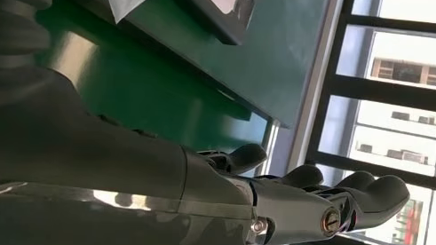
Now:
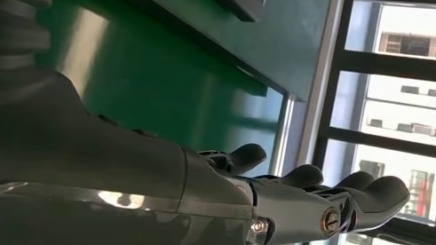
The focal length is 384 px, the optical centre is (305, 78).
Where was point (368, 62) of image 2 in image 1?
[360, 87]
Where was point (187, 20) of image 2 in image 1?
[164, 42]
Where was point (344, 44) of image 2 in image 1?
[336, 69]
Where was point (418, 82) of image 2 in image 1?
[409, 110]
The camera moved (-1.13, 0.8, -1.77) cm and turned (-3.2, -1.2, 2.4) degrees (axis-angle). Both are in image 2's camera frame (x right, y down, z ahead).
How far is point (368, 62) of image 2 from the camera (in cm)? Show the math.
Match in image 1: (360, 87)
Lens distortion: small
Corrected for the turn = (360, 87) rotated by (3.2, 1.2, -2.4) degrees = (368, 63)
Parallax in y = 63 - 62 = 1 px, too small to triangulate
Depth ≈ 341.1 cm
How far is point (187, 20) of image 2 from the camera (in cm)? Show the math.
Match in image 1: (164, 42)
Lens distortion: small
Corrected for the turn = (164, 42) rotated by (3.2, 1.2, -2.4) degrees = (170, 26)
Parallax in x = 170 - 187 = -17 px
Pixels from centre = 170 - 305 = -135 px
Depth = (focal length · move right - pixels from centre · move ahead) / parallax = (384 · (-1.13) - (-135) · (-1.77)) / (-17) = (-433.92 - 238.95) / (-17) = -672.87 / (-17) = 39.6 cm
